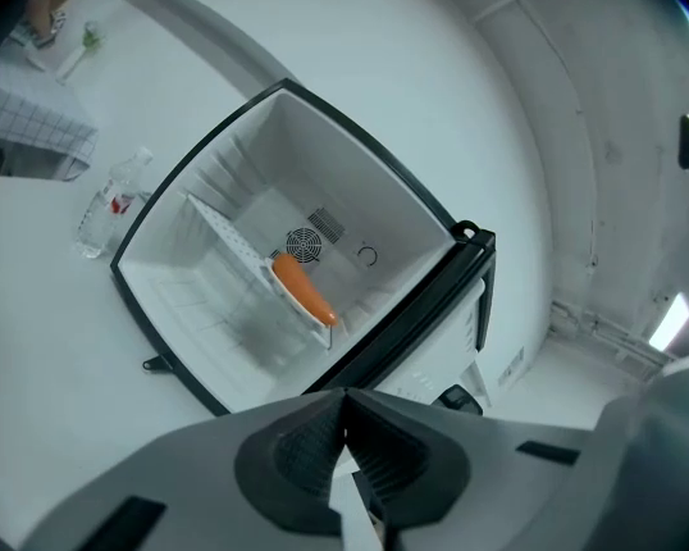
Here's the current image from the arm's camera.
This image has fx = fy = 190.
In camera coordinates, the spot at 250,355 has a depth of 14.3 in.
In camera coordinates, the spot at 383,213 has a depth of 13.5 in.
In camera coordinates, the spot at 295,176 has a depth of 17.7 in.
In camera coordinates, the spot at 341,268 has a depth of 17.7 in.
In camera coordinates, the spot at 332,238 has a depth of 17.7 in.
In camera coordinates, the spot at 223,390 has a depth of 9.2 in.
